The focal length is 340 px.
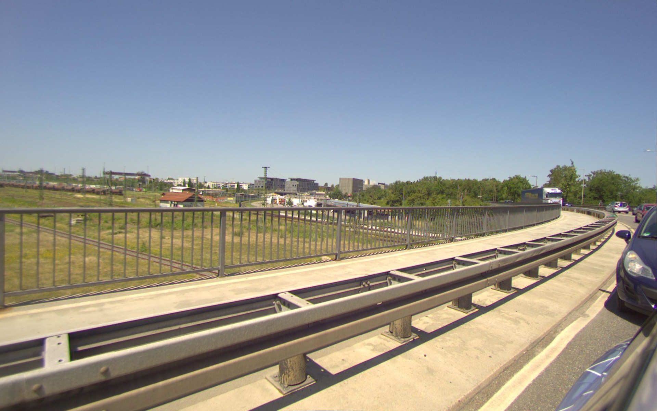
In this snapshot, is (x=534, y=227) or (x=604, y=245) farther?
(x=534, y=227)

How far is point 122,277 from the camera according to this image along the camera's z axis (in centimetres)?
3398

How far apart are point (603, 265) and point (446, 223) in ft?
11.2

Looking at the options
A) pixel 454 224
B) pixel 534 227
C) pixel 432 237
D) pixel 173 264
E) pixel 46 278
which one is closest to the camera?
pixel 432 237

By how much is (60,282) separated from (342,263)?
99.1ft

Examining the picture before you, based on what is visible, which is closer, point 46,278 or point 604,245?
point 604,245

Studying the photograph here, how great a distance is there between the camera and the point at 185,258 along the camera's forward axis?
1783 inches

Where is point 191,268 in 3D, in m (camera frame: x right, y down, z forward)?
(-15.86, 7.69, 40.51)

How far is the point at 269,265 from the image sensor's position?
41920 millimetres

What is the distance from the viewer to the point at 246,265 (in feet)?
136

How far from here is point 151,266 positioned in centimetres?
3919

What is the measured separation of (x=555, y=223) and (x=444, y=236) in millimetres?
12301

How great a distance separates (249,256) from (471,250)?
41.1 metres

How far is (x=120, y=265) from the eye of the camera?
38772mm

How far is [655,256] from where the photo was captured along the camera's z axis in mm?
4127

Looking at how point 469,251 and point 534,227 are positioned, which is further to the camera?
point 534,227

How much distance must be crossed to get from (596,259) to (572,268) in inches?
69.7

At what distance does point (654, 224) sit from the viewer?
5.83 m

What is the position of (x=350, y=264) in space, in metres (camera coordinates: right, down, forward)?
(3.51, 7.99, 45.15)

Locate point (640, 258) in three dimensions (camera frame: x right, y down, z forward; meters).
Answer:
(3.96, 0.68, 4.25)

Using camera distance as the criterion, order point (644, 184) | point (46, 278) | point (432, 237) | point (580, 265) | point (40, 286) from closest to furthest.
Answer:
point (580, 265) → point (432, 237) → point (40, 286) → point (46, 278) → point (644, 184)

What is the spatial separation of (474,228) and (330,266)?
33632 millimetres

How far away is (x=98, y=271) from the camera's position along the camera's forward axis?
118 ft
